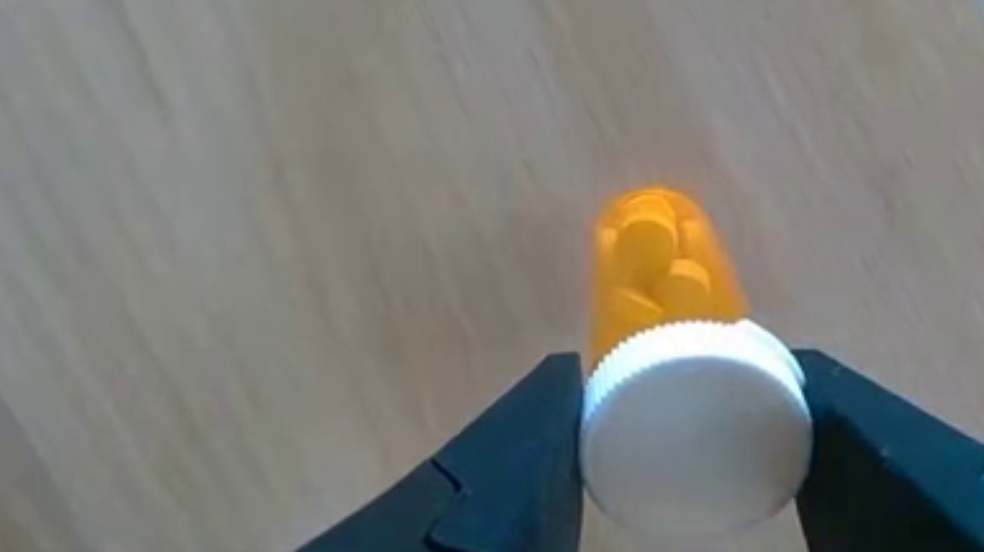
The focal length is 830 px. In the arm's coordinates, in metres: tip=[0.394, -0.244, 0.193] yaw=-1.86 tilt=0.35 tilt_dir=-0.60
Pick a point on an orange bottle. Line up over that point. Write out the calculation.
Orange bottle: pixel (653, 268)
Going straight down, the gripper lands at: (697, 385)
Offset right in the image ≈ -0.004 m
Offset up in the image ≈ 0.014 m
Image right, in the arm's axes = (cos(yaw), sin(yaw)) = (cos(-1.86), sin(-1.86)) = (-0.285, -0.958)
Image up, in the arm's axes = (-sin(yaw), cos(yaw)) = (0.958, -0.285)
Move = offset right × image right + offset up × image up = -0.004 × (-0.285, -0.958) + 0.014 × (0.958, -0.285) = (0.015, 0.000) m
New position = tip + move = (0.394, -0.244) + (0.015, 0.000) = (0.409, -0.244) m
Distance to move = √(0.015² + 0.000²) = 0.015 m
Lined up to begin with (within 0.02 m)? 0.015 < 0.02, so yes
